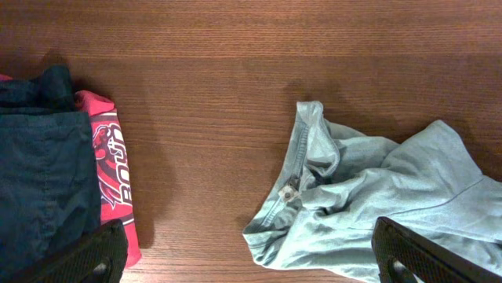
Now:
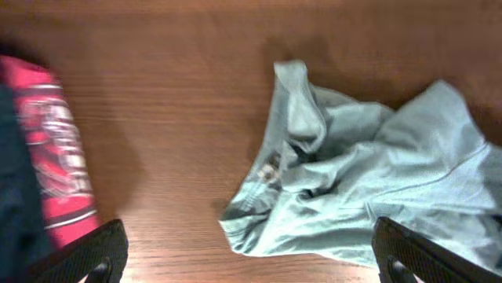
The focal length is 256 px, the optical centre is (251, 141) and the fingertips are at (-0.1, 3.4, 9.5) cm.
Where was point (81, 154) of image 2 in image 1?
[127, 169]
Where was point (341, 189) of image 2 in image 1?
[353, 207]
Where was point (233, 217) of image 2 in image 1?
[255, 231]
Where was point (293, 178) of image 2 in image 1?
[311, 197]
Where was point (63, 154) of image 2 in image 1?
[117, 168]
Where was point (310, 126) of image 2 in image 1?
[326, 155]
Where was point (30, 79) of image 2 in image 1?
[100, 108]
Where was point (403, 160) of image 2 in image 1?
[407, 185]
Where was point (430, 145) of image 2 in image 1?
[431, 173]
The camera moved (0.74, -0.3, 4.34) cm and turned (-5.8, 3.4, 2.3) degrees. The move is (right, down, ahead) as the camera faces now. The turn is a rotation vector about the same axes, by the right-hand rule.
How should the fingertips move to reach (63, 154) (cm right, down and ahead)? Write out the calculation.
In image 1: (117, 168)
Lens distortion: small
With the camera's turn undone = (117, 168) rotated by (5.8, -3.4, -2.3) degrees = (99, 148)
Shift in x = 99 - 63 = 36 px
Pixels from centre = 99 - 251 = -152 px
Depth = (focal length * move right - pixels from centre * move ahead) / shift = (256 * 0.74 - (-152) * 4.34) / 36 = (189.44 - (-659.68)) / 36 = 849.12 / 36 = 23.6 cm
Right of the camera ~ -17.6 cm
Down from the camera ~ 1.2 cm
Offset = (right, down, depth) - fingertips = (-17.6, 1.2, 23.6) - (-0.1, 3.4, 9.5) = (-17.5, -2.2, 14.1) cm
Between the fingers? no
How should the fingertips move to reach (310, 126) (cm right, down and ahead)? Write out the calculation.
In image 1: (326, 155)
Lens distortion: small
With the camera's turn undone = (326, 155) rotated by (5.8, -3.4, -2.3) degrees = (310, 126)
Shift in x = 310 - 310 = 0 px, too small to triangulate
Depth ~ 21.8 cm
Right of the camera = (x - centre x) * depth / focal length = (310 - 251) * 21.8 / 256 = 5.0 cm
Down from the camera = (y - centre y) * depth / focal length = (126 - 141) * 21.8 / 256 = -1.3 cm
Offset = (right, down, depth) - fingertips = (5.0, -1.3, 21.8) - (-0.1, 3.4, 9.5) = (5.1, -4.7, 12.3) cm
Between the fingers? no
